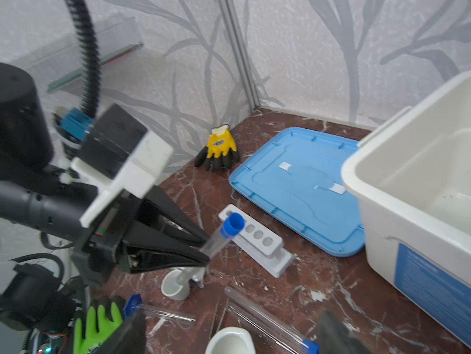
Toward which side of the frame must the white plastic bin at (448, 176) be moved to get to the blue lid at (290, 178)? Pick left or right.
A. left B. right
=> A.
If the gripper moves 8 in straight forward, do its fingertips undershoot the position level with the blue lid?
A. No B. Yes
=> B.
Toward the blue lid: does the white plastic bin at (448, 176) go closer to the camera or farther from the camera?
A. closer B. farther
=> B.
